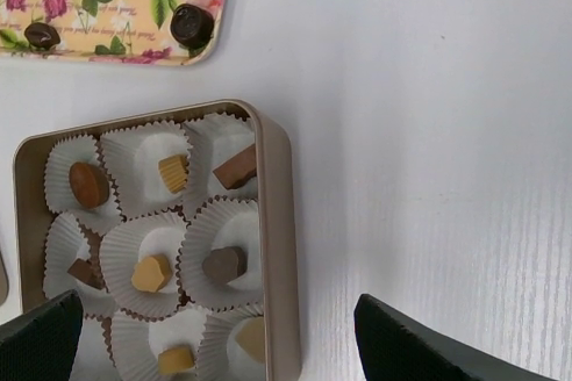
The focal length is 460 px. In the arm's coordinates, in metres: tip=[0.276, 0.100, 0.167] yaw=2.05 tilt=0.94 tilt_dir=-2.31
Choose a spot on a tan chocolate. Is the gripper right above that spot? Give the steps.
Tan chocolate: at (237, 171)
Going straight down, the gripper lands at: (323, 274)
Offset right in the image: about -0.049 m
Offset up in the image: about 0.064 m
Image right, in the arm's axes = (cos(yaw), sin(yaw)) = (cos(2.05), sin(2.05)) = (-0.461, 0.887)
Image up, in the arm's axes = (-sin(yaw), cos(yaw)) = (-0.887, -0.461)
Move = offset right * image right + offset up * image up = -0.049 * (-0.461, 0.887) + 0.064 * (-0.887, -0.461) = (-0.034, -0.073) m
New position = tip + move = (0.276, 0.100) + (-0.034, -0.073) = (0.242, 0.027) m
Distance to move = sqrt((-0.034)^2 + (-0.073)^2) = 0.081 m
Lined up (within 0.02 m)? 0.081 >= 0.02, so no
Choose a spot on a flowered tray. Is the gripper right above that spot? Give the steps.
Flowered tray: at (111, 14)
Going straight down, the gripper lands at: (323, 274)
Offset right in the image: about -0.160 m
Offset up in the image: about 0.191 m
Image right, in the arm's axes = (cos(yaw), sin(yaw)) = (cos(2.05), sin(2.05)) = (-0.461, 0.887)
Image up, in the arm's axes = (-sin(yaw), cos(yaw)) = (-0.887, -0.461)
Move = offset right * image right + offset up * image up = -0.160 * (-0.461, 0.887) + 0.191 * (-0.887, -0.461) = (-0.096, -0.230) m
New position = tip + move = (0.276, 0.100) + (-0.096, -0.230) = (0.180, -0.130) m
Distance to move = sqrt((-0.096)^2 + (-0.230)^2) = 0.249 m
Lined up (within 0.02 m)? 0.249 >= 0.02, so no
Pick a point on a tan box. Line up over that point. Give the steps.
Tan box: at (271, 139)
Going straight down, the gripper lands at: (323, 274)
Offset right in the image: about -0.021 m
Offset up in the image: about 0.079 m
Image right, in the arm's axes = (cos(yaw), sin(yaw)) = (cos(2.05), sin(2.05)) = (-0.461, 0.887)
Image up, in the arm's axes = (-sin(yaw), cos(yaw)) = (-0.887, -0.461)
Move = offset right * image right + offset up * image up = -0.021 * (-0.461, 0.887) + 0.079 * (-0.887, -0.461) = (-0.060, -0.055) m
New position = tip + move = (0.276, 0.100) + (-0.060, -0.055) = (0.216, 0.045) m
Distance to move = sqrt((-0.060)^2 + (-0.055)^2) = 0.081 m
Lined up to begin with (within 0.02 m)? 0.081 >= 0.02, so no
